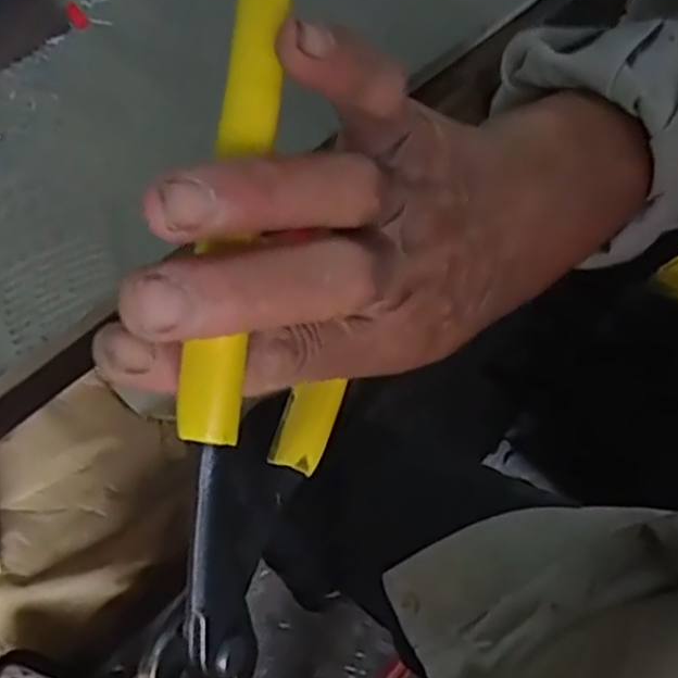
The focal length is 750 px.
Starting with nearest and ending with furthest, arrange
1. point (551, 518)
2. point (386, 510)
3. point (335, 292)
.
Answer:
1. point (335, 292)
2. point (551, 518)
3. point (386, 510)

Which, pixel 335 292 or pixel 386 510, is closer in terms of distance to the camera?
pixel 335 292

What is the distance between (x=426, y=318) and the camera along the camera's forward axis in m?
0.200

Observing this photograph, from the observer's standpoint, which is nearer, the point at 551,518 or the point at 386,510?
the point at 551,518

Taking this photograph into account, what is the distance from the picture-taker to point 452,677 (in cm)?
49.2

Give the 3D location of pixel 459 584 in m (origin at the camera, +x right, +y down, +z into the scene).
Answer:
(0.077, 0.159, 0.498)

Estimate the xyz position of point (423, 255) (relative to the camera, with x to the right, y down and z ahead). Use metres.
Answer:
(0.022, -0.022, 0.196)

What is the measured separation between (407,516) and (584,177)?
36.4 cm

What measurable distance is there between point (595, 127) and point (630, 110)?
0.014 meters

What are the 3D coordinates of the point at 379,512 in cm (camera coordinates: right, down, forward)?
(2.9, 12.7, 55.8)

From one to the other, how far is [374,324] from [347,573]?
42.2 cm

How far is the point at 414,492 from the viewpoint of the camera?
54.7 cm

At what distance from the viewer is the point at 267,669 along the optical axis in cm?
103.0

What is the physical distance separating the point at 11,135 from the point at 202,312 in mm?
339

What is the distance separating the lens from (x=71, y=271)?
0.368m

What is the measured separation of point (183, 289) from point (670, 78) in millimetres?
191

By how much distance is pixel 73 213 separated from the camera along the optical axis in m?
0.385

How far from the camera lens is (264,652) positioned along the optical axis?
1037mm

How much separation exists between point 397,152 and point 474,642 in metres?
0.386

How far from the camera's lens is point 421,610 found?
507 mm

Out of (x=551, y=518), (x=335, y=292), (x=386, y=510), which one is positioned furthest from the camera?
(x=386, y=510)

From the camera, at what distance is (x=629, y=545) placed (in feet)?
1.537
